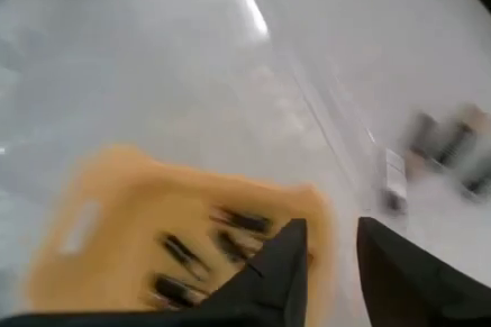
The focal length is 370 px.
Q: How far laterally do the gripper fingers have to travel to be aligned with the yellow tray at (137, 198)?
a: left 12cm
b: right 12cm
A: a
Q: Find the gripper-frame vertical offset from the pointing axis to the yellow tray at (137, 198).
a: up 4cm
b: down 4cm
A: b
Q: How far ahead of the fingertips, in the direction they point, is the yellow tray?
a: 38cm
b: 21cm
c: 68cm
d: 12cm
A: d
